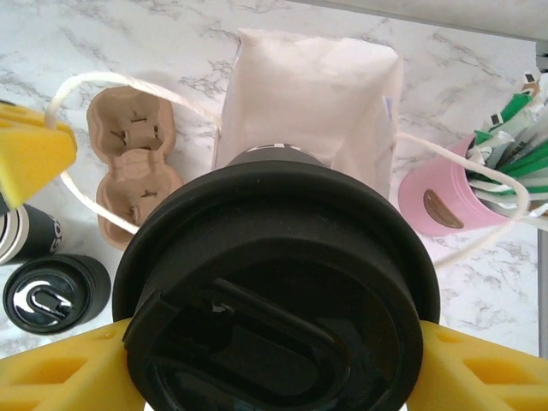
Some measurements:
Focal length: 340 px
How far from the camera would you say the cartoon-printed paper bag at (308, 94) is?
The camera sees the cartoon-printed paper bag at (308, 94) at a depth of 10.8 in.
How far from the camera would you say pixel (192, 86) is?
The camera sees pixel (192, 86) at a depth of 19.7 in.
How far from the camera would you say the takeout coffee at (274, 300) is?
The camera sees the takeout coffee at (274, 300) at a depth of 2.9 in.
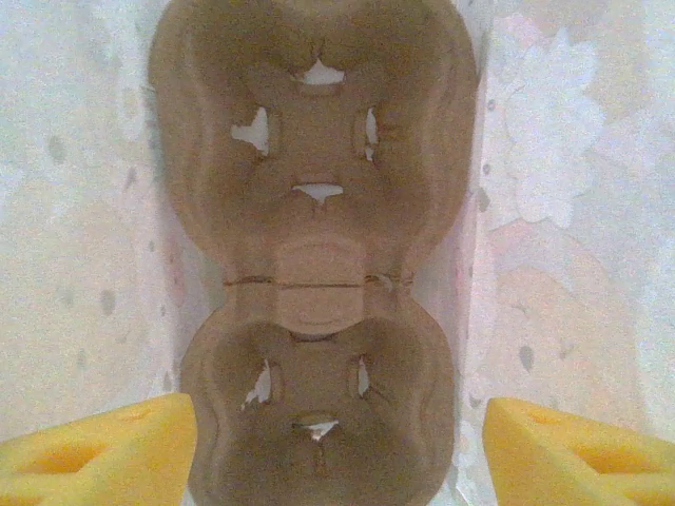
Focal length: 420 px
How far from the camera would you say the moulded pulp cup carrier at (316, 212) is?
The camera sees the moulded pulp cup carrier at (316, 212) at a depth of 6.5 in.
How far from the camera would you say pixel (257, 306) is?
The camera sees pixel (257, 306) at a depth of 6.1 in.
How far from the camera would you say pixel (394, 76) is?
The camera sees pixel (394, 76) at a depth of 6.1 in.
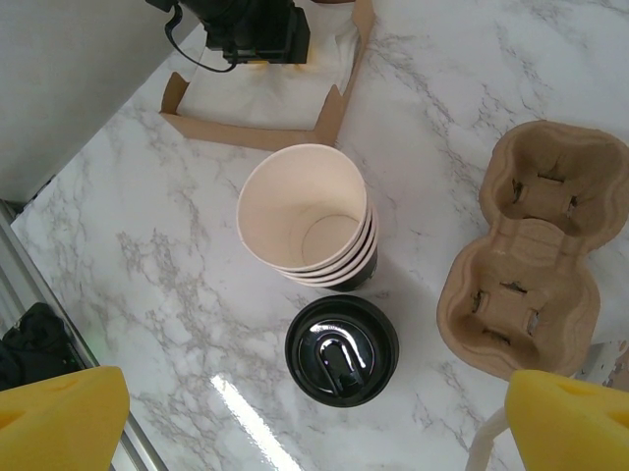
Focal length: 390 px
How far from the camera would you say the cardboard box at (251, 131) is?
The camera sees the cardboard box at (251, 131) at a depth of 16.2 in.
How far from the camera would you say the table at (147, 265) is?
The camera sees the table at (147, 265) at a depth of 18.2 in.
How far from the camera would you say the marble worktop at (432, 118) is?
The camera sees the marble worktop at (432, 118) at a depth of 16.5 in.
